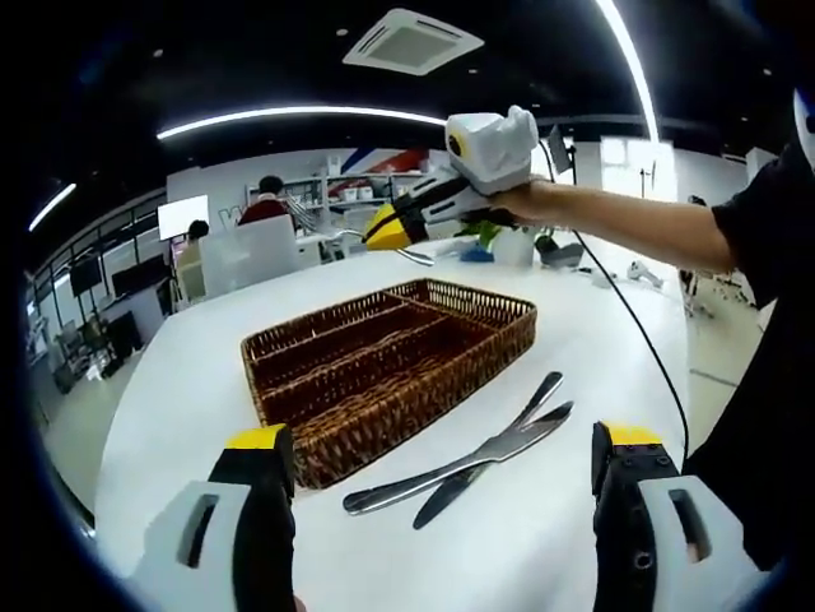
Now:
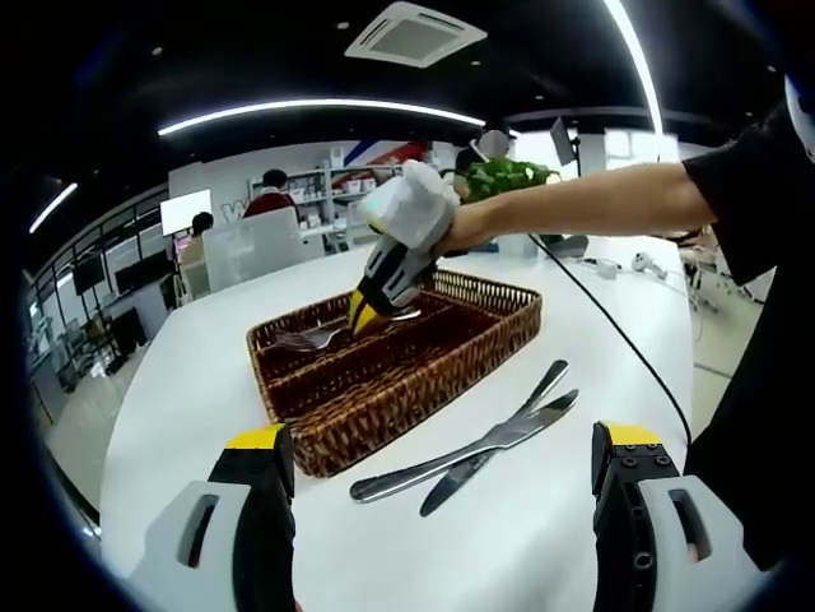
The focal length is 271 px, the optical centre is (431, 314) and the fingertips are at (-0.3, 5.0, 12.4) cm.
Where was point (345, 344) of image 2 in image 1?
[339, 355]
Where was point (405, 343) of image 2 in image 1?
[399, 355]
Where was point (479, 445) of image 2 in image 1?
[473, 458]
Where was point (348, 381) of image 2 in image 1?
[341, 393]
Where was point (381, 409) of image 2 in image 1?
[374, 422]
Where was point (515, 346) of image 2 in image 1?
[509, 357]
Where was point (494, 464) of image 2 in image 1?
[488, 477]
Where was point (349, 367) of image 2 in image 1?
[342, 379]
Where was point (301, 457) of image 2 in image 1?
[295, 468]
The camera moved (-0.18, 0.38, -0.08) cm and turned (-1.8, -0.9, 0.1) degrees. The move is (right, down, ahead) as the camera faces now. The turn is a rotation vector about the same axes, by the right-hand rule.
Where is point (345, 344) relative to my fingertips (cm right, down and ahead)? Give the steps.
Match in image 1: (339, 355)
Lens distortion: small
Without the rotation = (339, 355) rotated by (1.8, 0.9, -0.1) degrees = (344, 346)
Parallax in y = 346 - 344 = 2 px, too small to triangulate
Depth by eye ~ 34.8 cm
Right of the camera ~ -11.5 cm
Down from the camera ~ 4.1 cm
From the fingertips = (right, down, depth) - fingertips = (-11.5, 4.1, 34.8) - (-0.3, 5.0, 12.4) = (-11.2, -0.9, 22.4) cm
Is that point where the fingertips would close? no
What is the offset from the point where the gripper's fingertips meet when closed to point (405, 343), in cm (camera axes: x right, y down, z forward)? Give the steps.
Match in image 1: (399, 355)
Lens distortion: small
Without the rotation = (399, 355) rotated by (1.8, 0.9, -0.1) degrees = (403, 346)
Parallax in y = 346 - 343 = 3 px, too small to triangulate
Depth by eye ~ 31.2 cm
Right of the camera = (x - centre x) * depth / focal length = (405 - 431) * 31.2 / 271 = -3.0 cm
Down from the camera = (y - centre y) * depth / focal length = (343 - 314) * 31.2 / 271 = 3.3 cm
From the fingertips = (right, down, depth) - fingertips = (-3.0, 3.3, 31.2) - (-0.3, 5.0, 12.4) = (-2.7, -1.7, 18.8) cm
Is that point where the fingertips would close? no
